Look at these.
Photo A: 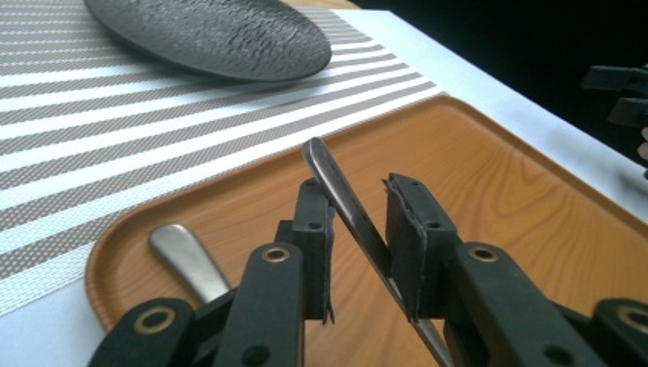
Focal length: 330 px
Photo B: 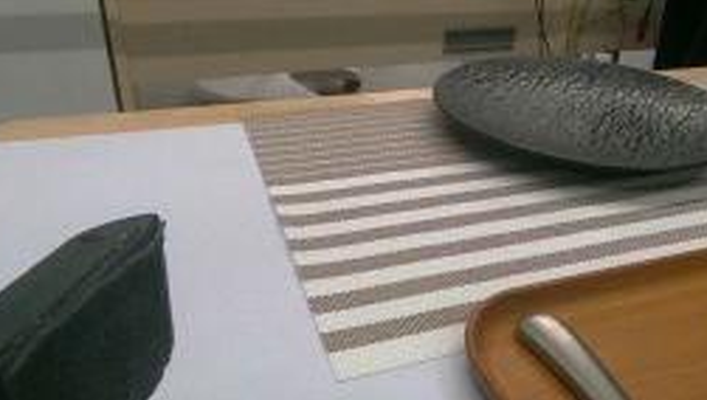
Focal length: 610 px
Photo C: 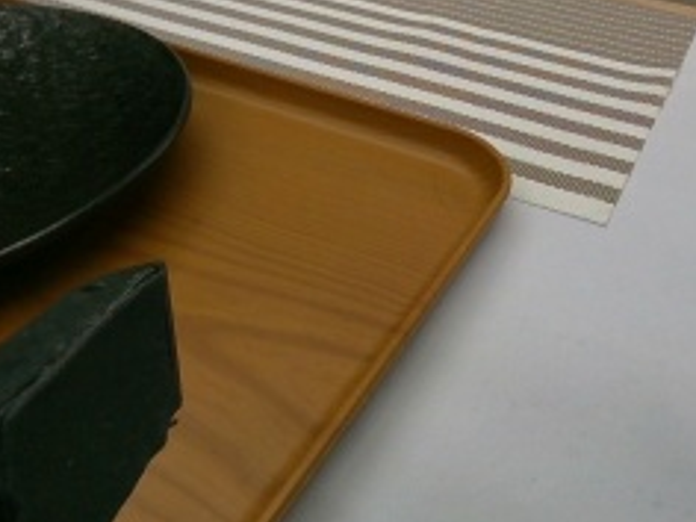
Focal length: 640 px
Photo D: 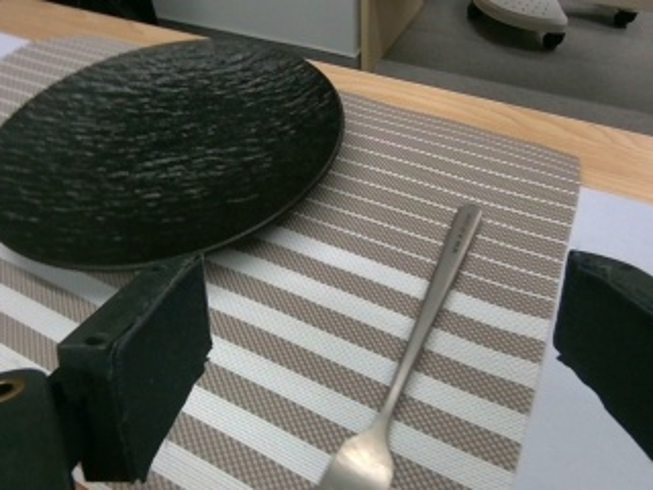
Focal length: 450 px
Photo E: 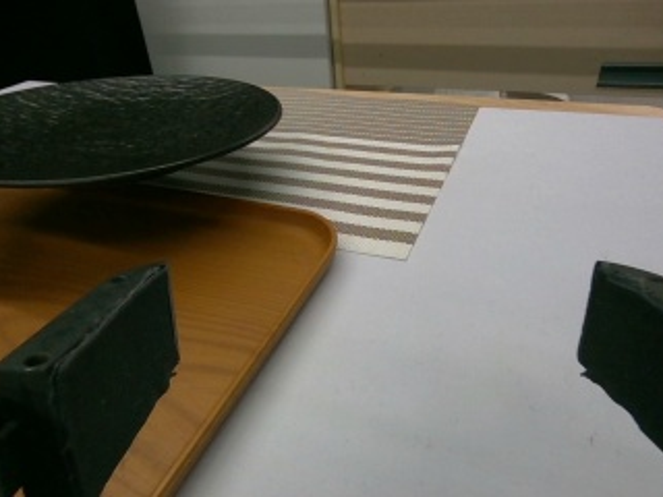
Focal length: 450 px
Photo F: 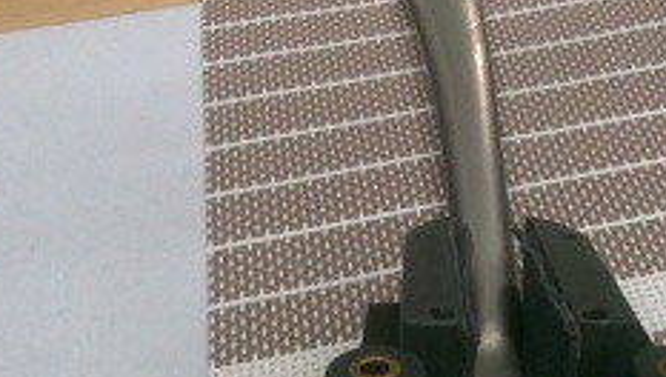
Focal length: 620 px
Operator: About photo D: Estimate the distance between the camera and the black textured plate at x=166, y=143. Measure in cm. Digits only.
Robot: 27.7
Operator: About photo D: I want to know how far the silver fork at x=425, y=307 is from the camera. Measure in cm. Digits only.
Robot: 19.8
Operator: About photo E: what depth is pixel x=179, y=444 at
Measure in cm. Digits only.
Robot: 15.8
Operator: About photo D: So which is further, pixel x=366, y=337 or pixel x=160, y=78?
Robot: pixel x=160, y=78
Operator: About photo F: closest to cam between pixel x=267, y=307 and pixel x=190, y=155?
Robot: pixel x=267, y=307
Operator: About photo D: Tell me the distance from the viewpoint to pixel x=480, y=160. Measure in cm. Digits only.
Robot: 26.6
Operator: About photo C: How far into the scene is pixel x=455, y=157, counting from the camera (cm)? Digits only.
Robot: 24.0
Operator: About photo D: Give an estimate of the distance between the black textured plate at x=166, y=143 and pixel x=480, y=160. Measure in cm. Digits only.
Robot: 19.3
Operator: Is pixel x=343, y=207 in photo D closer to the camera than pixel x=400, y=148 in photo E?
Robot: yes
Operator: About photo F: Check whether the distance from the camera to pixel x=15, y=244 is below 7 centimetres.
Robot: no
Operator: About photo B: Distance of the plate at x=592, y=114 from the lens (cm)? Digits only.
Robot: 42.8
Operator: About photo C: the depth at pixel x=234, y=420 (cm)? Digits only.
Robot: 15.6
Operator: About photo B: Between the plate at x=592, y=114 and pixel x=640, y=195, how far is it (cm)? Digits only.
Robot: 11.0
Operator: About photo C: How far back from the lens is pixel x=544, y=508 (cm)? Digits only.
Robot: 14.1
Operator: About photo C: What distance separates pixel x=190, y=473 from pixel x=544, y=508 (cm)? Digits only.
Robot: 7.9
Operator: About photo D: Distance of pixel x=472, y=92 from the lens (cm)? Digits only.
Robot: 134.8
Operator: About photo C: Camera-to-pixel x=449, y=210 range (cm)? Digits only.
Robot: 22.0
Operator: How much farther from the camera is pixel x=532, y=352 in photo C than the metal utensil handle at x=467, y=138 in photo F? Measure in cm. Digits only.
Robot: 5.9
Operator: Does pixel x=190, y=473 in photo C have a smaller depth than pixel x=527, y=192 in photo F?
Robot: no
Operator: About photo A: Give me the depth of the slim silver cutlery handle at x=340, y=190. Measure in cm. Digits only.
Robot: 9.2
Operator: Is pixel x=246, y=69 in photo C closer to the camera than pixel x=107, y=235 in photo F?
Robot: no
